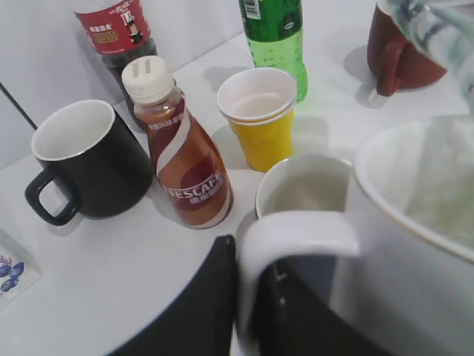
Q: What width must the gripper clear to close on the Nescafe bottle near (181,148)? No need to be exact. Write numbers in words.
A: Five centimetres
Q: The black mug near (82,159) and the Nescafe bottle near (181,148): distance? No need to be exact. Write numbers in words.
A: Ten centimetres
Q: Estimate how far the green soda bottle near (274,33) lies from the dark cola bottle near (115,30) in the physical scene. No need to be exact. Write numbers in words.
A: Fifteen centimetres
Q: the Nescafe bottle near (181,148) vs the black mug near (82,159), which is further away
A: The black mug
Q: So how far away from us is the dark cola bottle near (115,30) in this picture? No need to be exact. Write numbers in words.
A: Thirty-four centimetres
